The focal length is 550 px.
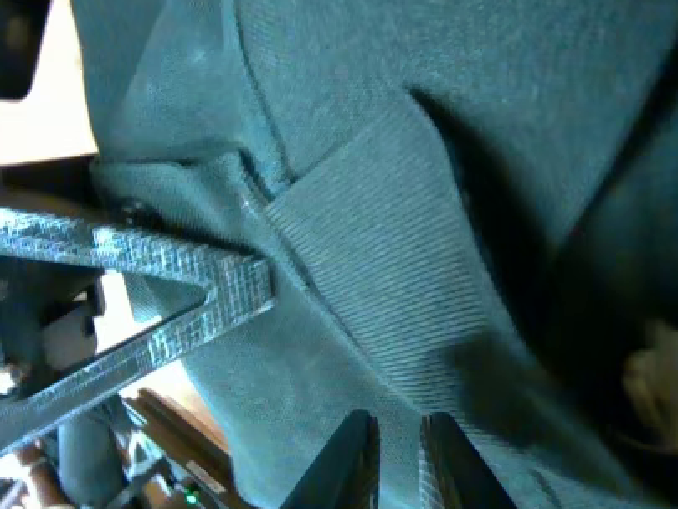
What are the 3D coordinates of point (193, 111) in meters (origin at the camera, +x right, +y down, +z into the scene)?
(-0.042, -0.042, 0.161)

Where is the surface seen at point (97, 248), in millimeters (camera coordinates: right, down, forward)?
(-59, -2, 142)

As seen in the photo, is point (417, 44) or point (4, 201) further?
point (4, 201)

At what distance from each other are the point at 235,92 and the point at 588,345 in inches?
4.18

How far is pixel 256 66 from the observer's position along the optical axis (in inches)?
5.25

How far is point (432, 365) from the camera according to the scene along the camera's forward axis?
0.119m

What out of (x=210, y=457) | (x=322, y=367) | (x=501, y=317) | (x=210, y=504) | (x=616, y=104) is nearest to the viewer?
(x=616, y=104)

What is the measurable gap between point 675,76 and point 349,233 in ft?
0.238

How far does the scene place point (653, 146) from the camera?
3.43 inches

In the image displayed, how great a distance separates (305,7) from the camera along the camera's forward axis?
0.121 metres

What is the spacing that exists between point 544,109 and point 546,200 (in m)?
0.017

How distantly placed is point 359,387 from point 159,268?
0.199ft

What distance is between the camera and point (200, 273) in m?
0.154

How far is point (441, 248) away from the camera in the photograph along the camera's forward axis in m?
0.112

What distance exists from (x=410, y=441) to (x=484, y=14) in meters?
0.097

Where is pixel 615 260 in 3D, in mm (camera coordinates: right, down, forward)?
(52, 1, 97)

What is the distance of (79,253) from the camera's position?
0.141 meters

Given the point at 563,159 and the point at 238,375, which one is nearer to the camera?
the point at 563,159

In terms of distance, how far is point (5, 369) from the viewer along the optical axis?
5.51 inches

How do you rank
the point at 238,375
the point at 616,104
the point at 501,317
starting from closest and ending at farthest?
the point at 616,104 → the point at 501,317 → the point at 238,375

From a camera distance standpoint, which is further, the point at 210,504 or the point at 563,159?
the point at 210,504

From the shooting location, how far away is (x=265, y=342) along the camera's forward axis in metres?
0.169

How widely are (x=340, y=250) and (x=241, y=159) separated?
0.043 metres
